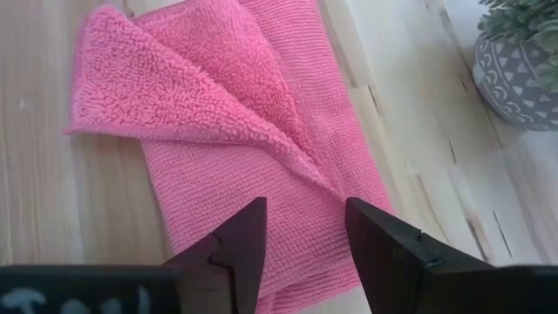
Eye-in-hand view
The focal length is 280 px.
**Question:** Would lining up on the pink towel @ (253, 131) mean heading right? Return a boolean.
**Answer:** false

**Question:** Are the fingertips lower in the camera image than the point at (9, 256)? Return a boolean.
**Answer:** false

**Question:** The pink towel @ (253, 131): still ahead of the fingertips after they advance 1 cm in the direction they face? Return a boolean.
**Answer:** true

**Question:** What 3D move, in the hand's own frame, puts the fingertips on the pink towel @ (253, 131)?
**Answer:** left 2.2 cm; up 2.4 cm; forward 2.2 cm

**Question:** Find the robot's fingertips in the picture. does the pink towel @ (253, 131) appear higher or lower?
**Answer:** higher

